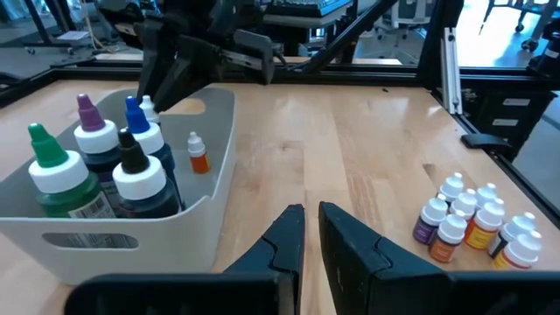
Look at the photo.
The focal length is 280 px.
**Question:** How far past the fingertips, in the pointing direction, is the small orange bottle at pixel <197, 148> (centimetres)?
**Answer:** Approx. 19.2 cm.

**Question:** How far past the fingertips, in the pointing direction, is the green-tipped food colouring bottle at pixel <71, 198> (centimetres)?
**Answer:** Approx. 6.1 cm.

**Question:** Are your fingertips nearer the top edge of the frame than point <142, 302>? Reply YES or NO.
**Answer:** YES.

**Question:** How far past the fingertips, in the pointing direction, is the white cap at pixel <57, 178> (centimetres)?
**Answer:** Approx. 5.8 cm.

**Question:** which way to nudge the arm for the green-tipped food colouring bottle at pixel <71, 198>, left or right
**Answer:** Left for the green-tipped food colouring bottle at pixel <71, 198>.

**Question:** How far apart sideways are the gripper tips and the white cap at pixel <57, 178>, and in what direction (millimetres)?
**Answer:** Just about 146 mm to the left.

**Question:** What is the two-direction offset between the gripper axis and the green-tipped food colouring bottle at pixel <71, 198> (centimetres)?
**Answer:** The alignment correction needed for the green-tipped food colouring bottle at pixel <71, 198> in the gripper frame is 14.4 cm to the left and 2.7 cm down.

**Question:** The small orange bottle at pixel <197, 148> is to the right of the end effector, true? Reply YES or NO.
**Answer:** NO

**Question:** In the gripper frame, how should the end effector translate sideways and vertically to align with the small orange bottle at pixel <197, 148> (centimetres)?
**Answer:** The sideways and vertical offset from the gripper's axis to the small orange bottle at pixel <197, 148> is 10.2 cm to the left and 3.6 cm down.

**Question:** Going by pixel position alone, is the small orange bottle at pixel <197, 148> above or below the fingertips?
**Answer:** In the photo, the small orange bottle at pixel <197, 148> is above the fingertips.

